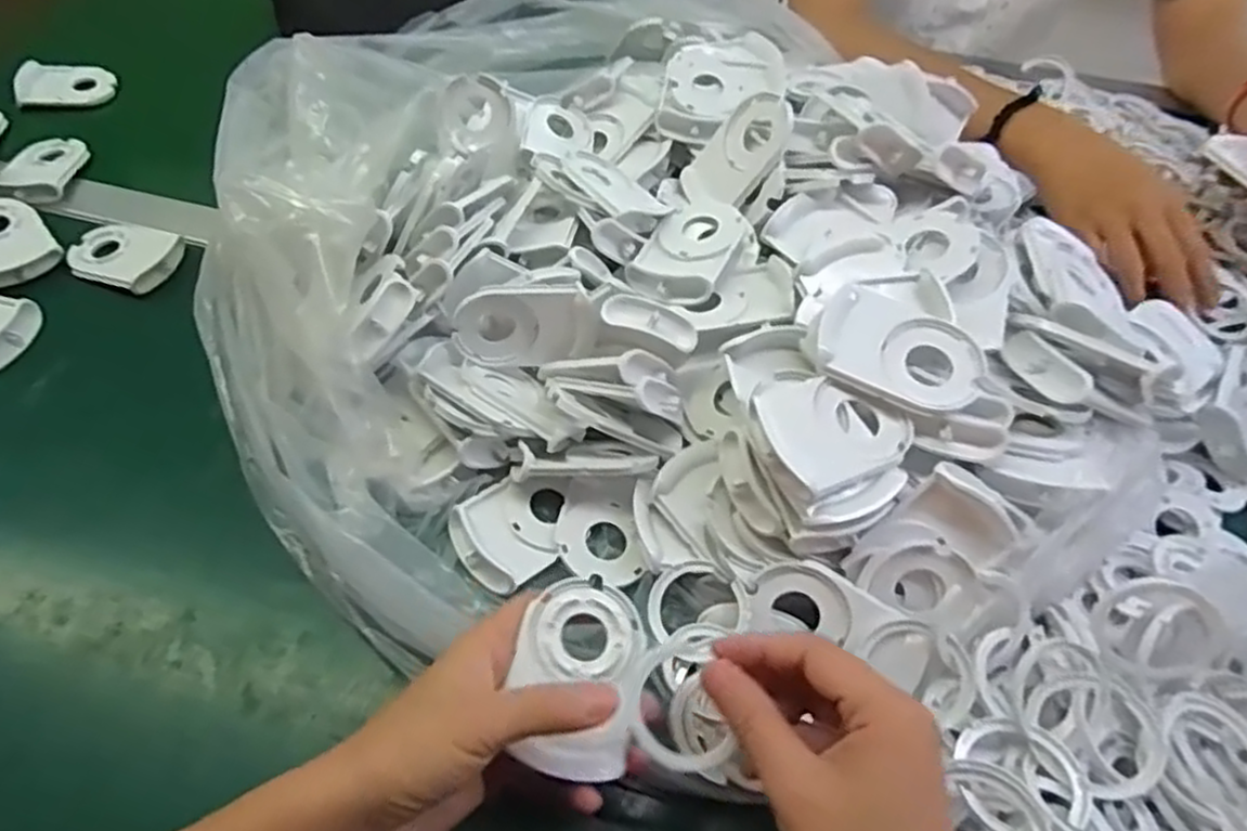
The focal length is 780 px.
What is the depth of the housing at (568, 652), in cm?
34.7
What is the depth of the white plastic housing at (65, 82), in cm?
72.7
